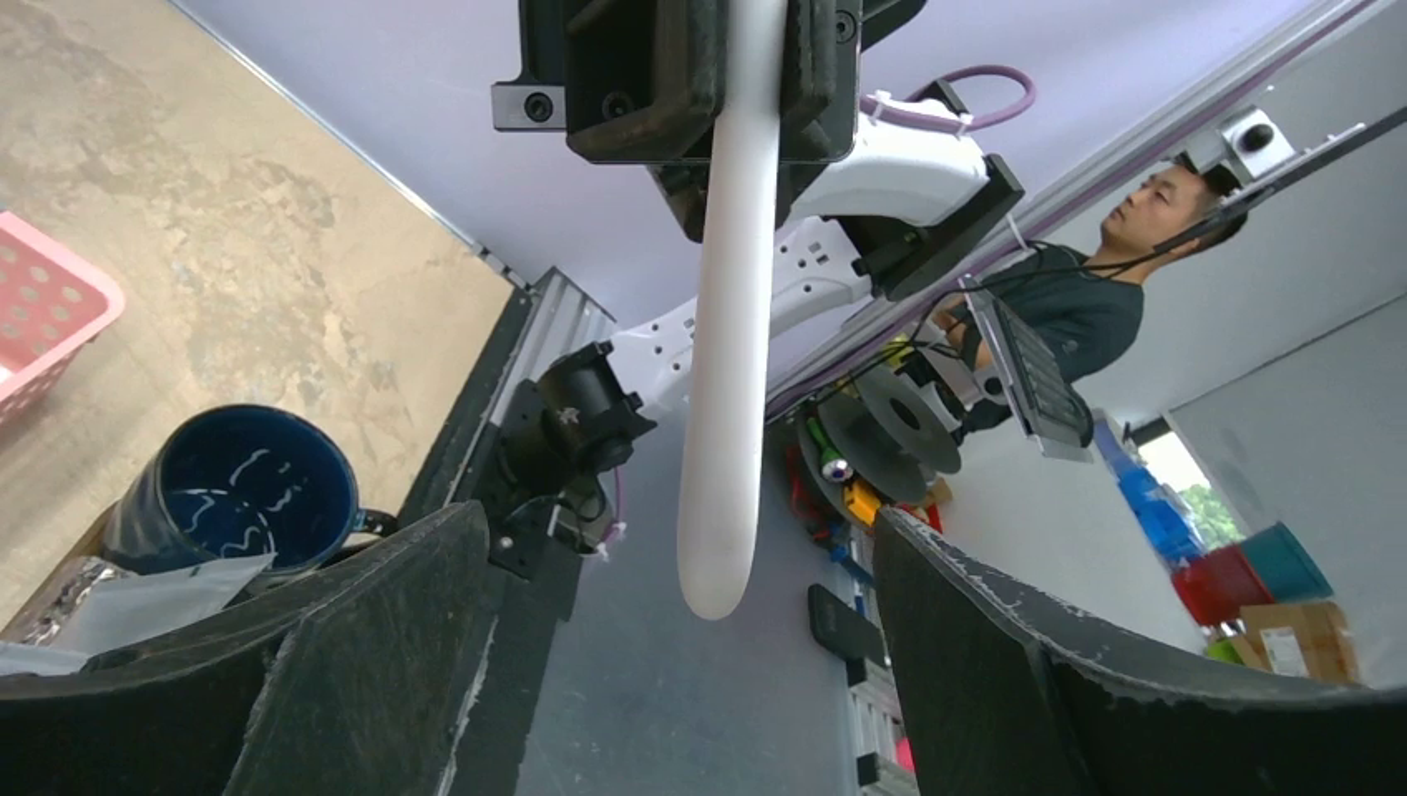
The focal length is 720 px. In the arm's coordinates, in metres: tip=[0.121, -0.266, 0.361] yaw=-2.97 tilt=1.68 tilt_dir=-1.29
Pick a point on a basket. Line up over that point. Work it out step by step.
Basket: pixel (60, 299)
Spot straight below the gripper: (677, 519)
Offset right in the picture ≈ -0.175 m
Offset up in the picture ≈ 0.211 m
Picture right, in the arm's axes = (cos(yaw), sin(yaw)) = (cos(-2.97), sin(-2.97)) = (-0.985, -0.171)
Picture up, in the arm's axes = (-sin(yaw), cos(yaw)) = (0.171, -0.985)
Move = offset right * picture right + offset up * picture up = -0.175 * (-0.985, -0.171) + 0.211 * (0.171, -0.985) = (0.208, -0.178) m
Goal = tip + move = (0.121, -0.266) + (0.208, -0.178) = (0.329, -0.444) m
Distance to move = sqrt(0.208^2 + (-0.178)^2) = 0.274 m
Already lined up (within 0.02 m)? 0.274 >= 0.02, so no
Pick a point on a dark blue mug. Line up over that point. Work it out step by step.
Dark blue mug: pixel (241, 493)
Spot straight below the gripper: (677, 519)
Offset right in the picture ≈ -0.055 m
Offset up in the picture ≈ 0.164 m
Picture right, in the arm's axes = (cos(yaw), sin(yaw)) = (cos(-2.97), sin(-2.97)) = (-0.985, -0.171)
Picture up, in the arm's axes = (-sin(yaw), cos(yaw)) = (0.171, -0.985)
Move = offset right * picture right + offset up * picture up = -0.055 * (-0.985, -0.171) + 0.164 * (0.171, -0.985) = (0.082, -0.152) m
Goal = tip + move = (0.121, -0.266) + (0.082, -0.152) = (0.203, -0.418) m
Distance to move = sqrt(0.082^2 + (-0.152)^2) = 0.173 m
Already lined up (within 0.02 m)? 0.173 >= 0.02, so no
